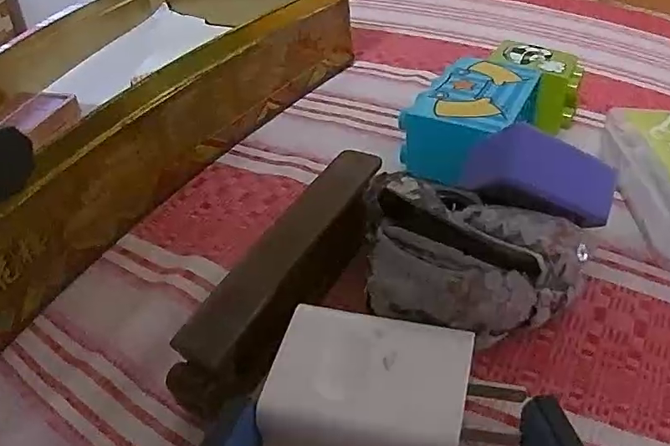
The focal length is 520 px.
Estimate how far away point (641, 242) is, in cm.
17.7
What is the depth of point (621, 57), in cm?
29.9
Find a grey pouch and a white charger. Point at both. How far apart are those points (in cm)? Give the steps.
Grey pouch: pixel (470, 264), depth ≈ 13.0 cm
White charger: pixel (370, 402), depth ≈ 11.3 cm
Offset across the image ≈ 4.0 cm
Depth offset = 13.0 - 11.3 = 1.7 cm
Straight-line distance = √(offset across the image² + depth offset²) = √(4.0² + 1.7²) = 4.3 cm
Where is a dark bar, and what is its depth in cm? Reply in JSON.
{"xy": [271, 281], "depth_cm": 13.7}
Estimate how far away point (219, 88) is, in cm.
20.8
